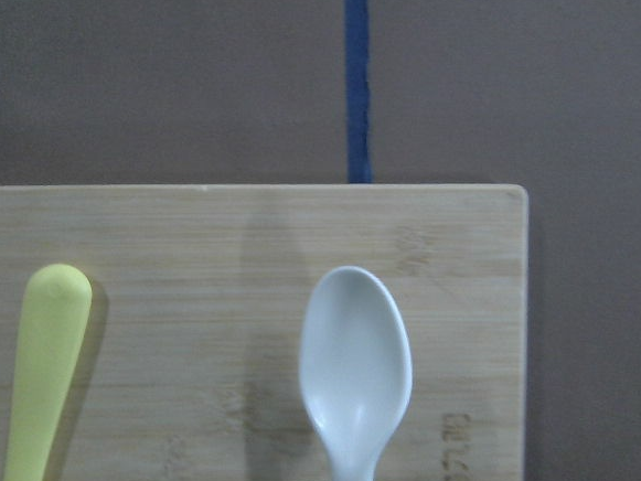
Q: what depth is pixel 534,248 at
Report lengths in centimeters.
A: 20.6
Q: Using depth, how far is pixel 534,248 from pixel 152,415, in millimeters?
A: 159
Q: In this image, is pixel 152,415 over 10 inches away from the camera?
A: no
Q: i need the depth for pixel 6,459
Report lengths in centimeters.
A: 18.0
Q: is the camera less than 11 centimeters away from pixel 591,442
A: no
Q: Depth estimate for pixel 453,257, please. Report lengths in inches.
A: 7.5
